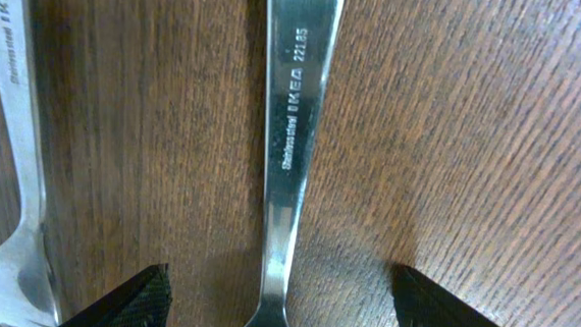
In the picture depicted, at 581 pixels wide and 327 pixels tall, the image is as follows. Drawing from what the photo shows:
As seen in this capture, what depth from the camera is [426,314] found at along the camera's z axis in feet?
0.249

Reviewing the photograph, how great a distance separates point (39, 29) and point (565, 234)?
13.9cm

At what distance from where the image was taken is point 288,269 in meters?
0.097

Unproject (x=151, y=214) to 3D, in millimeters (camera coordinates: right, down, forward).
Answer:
(-42, 15, 98)

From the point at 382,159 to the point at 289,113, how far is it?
0.025 m

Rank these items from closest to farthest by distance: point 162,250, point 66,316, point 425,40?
point 425,40
point 162,250
point 66,316

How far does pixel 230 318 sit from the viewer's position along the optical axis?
113 mm

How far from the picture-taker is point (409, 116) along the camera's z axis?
7.6cm

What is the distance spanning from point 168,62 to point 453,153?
70 mm

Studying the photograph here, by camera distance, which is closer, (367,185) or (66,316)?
(367,185)

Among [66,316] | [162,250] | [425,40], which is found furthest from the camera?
[66,316]

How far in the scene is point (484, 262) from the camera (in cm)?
8.9

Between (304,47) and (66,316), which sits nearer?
(304,47)

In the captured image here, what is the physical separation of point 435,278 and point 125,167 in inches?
3.65

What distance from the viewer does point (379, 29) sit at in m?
0.068

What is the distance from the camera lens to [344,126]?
3.10 inches

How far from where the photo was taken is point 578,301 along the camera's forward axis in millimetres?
90

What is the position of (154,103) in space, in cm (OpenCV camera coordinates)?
(-3.5, -1.5, 8.2)

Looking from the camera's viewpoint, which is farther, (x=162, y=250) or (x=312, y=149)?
(x=162, y=250)

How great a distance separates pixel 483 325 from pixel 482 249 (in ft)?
0.096

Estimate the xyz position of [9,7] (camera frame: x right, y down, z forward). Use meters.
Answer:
(-0.063, -0.035, 0.071)

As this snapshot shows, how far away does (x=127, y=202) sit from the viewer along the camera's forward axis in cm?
9.7
